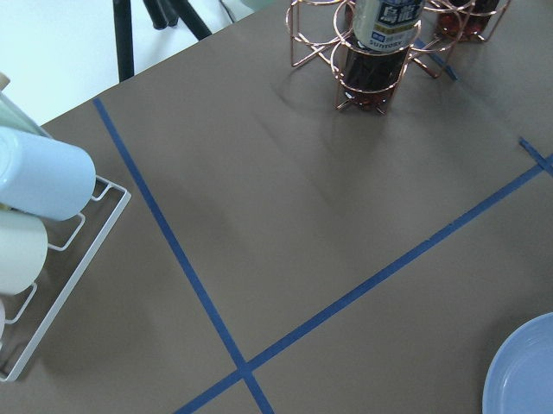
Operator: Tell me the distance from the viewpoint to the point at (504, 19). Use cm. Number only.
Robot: 53.0
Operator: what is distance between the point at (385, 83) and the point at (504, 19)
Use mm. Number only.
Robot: 221
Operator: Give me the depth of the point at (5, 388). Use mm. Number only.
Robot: 405
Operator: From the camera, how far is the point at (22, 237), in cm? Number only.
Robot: 35.6
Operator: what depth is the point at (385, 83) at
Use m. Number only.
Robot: 0.456
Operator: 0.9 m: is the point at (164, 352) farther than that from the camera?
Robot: No
